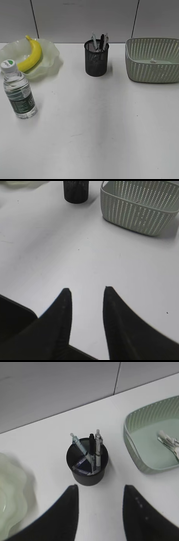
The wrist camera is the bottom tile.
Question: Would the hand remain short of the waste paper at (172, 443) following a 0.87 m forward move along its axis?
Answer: No

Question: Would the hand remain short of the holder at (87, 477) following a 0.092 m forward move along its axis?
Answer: Yes

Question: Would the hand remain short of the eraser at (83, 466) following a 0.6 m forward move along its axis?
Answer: No

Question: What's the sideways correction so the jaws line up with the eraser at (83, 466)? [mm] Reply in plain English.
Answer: Lining my fingers up with the eraser at (83, 466) takes a sideways move of 32 mm to the left.

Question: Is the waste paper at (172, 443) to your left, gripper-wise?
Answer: No

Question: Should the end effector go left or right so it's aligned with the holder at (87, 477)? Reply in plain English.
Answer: The lateral correction needed for the holder at (87, 477) is to the left.

